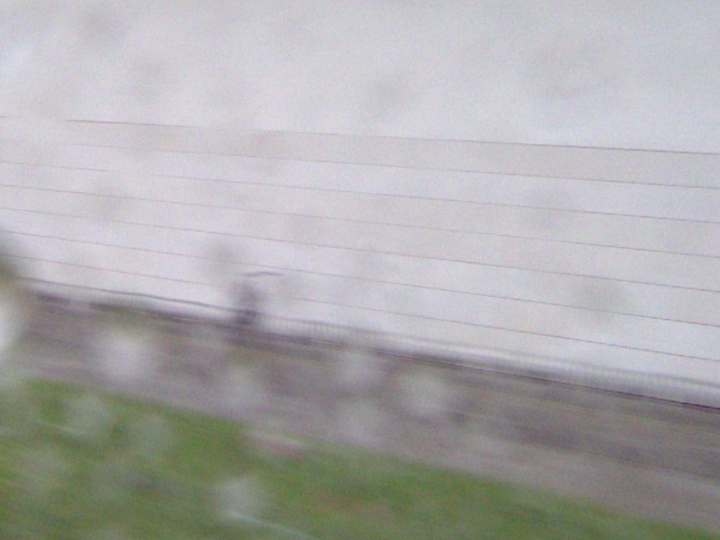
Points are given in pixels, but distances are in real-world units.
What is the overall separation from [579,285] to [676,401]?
2017 mm

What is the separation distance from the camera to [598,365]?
12546 millimetres

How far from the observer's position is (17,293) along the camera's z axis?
15351 mm

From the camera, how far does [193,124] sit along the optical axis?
14.8m

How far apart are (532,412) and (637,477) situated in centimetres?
280

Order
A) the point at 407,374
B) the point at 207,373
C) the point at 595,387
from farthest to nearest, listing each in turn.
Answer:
the point at 595,387, the point at 407,374, the point at 207,373

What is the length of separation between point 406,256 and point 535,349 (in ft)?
7.97

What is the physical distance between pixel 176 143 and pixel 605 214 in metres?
7.49

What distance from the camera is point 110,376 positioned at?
8.39m

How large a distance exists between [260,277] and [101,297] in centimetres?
321

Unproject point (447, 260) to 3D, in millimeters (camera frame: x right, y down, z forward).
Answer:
(1350, -136, 13291)

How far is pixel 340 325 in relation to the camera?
1373 centimetres

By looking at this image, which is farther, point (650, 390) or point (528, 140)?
point (528, 140)

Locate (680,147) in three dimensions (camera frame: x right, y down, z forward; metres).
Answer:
(4.49, -1.68, 12.34)

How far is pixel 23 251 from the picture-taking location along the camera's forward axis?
625 inches

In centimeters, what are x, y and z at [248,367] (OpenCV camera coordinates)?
(-144, 120, 1029)

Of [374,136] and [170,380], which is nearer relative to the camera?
[170,380]

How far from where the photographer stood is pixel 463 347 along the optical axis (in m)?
13.1

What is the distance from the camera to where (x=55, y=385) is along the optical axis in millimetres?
6472

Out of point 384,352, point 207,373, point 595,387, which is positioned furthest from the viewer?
point 384,352

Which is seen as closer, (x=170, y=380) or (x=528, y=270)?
(x=170, y=380)

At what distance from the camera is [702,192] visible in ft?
40.0

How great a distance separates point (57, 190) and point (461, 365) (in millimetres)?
8664
